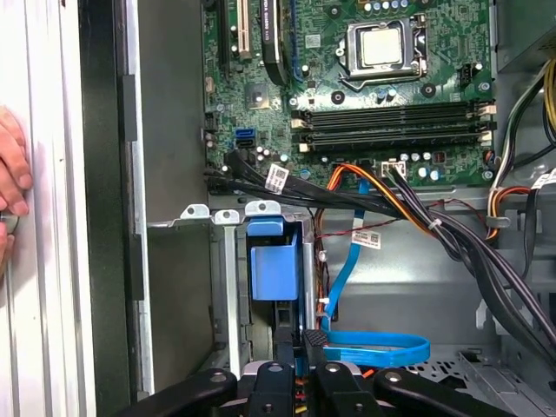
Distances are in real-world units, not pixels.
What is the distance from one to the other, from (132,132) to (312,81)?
18.6 cm

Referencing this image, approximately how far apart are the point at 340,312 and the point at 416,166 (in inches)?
5.79

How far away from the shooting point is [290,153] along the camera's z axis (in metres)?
0.304

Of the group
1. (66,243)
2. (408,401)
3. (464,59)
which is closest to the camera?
(408,401)

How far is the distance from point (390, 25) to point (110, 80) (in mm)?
237

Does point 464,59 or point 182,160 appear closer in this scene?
point 182,160

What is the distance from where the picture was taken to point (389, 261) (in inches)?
12.33

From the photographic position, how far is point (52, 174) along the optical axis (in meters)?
0.365

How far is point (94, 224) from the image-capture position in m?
0.161

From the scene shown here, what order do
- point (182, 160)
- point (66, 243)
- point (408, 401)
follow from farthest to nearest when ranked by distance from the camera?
point (66, 243) → point (182, 160) → point (408, 401)

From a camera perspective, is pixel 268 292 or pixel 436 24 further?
pixel 436 24

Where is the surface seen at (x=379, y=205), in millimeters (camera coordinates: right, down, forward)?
(73, -6, 246)

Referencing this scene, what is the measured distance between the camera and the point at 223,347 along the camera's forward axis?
0.317 m

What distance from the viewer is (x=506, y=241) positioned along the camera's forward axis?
247 mm

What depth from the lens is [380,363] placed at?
0.511 feet

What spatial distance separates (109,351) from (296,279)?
95 mm

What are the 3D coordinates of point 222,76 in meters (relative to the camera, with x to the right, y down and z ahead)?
(-0.049, -0.126, 0.314)

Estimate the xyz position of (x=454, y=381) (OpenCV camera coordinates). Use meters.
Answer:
(0.137, 0.130, 0.262)

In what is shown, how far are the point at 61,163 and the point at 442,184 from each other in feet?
1.239

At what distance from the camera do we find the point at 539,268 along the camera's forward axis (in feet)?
0.757

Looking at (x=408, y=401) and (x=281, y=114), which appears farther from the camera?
(x=281, y=114)

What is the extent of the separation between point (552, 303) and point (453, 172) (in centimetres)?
11.8

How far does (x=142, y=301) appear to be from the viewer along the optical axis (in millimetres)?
166
